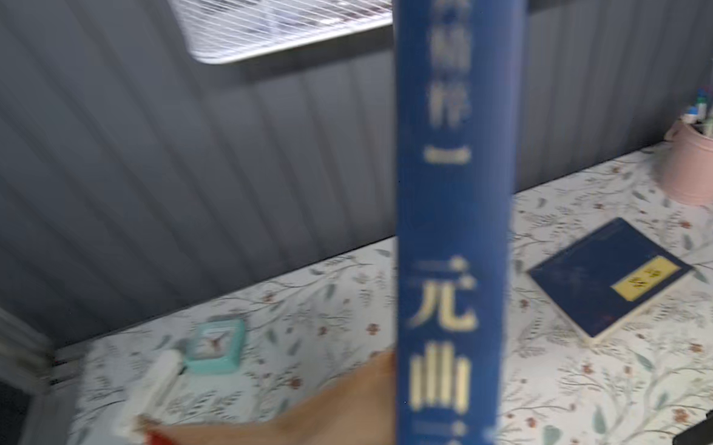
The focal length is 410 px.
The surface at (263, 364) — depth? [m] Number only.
0.571
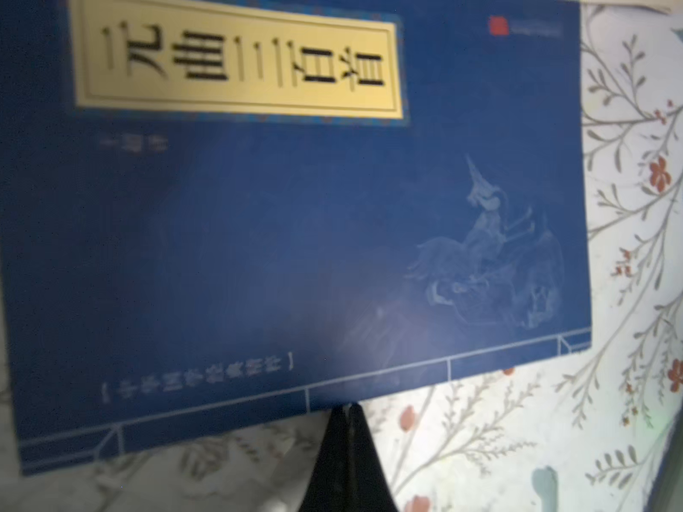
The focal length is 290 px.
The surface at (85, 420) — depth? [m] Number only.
0.075
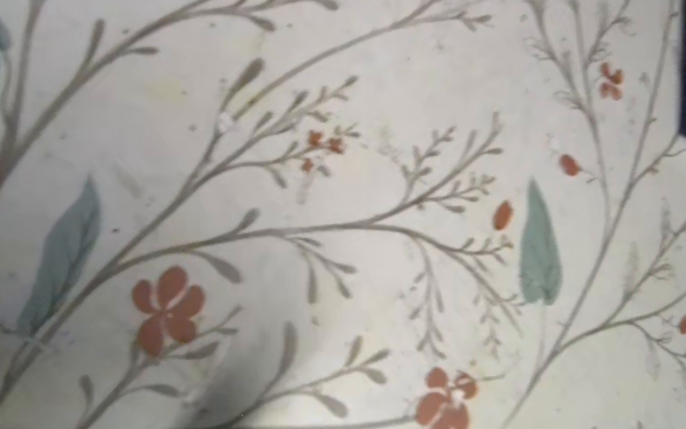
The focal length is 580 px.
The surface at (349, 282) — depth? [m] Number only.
0.137
